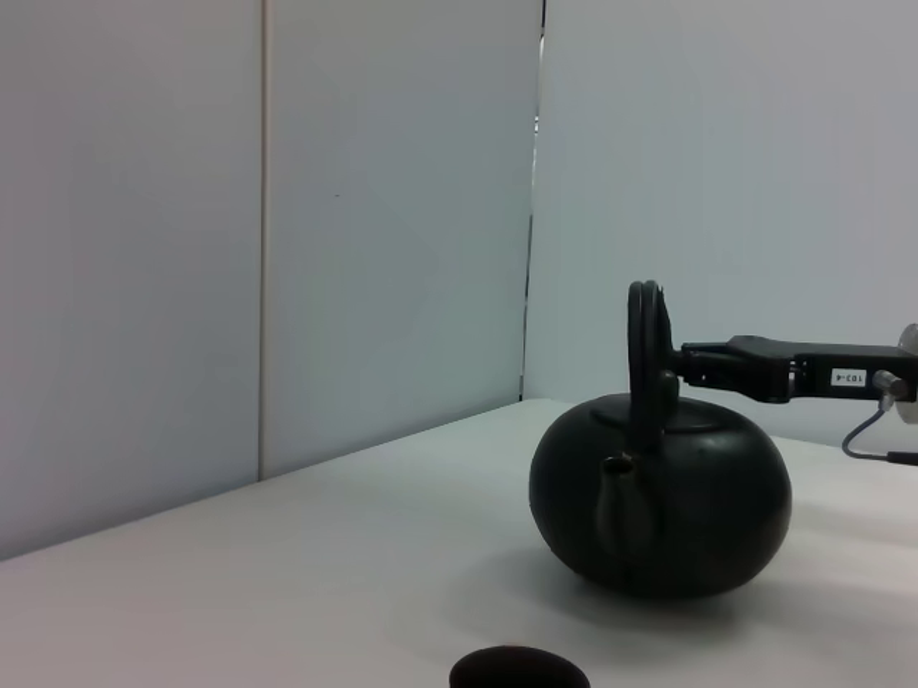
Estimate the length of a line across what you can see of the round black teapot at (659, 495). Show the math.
Physical span: about 13.4 cm
Edges: (607, 585), (740, 356)
Span in pixels = sqrt((740 - 607)^2 + (585 - 356)^2) = 265 px
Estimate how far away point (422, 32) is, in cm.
73.3
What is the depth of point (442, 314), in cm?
81.4
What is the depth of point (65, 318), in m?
0.493
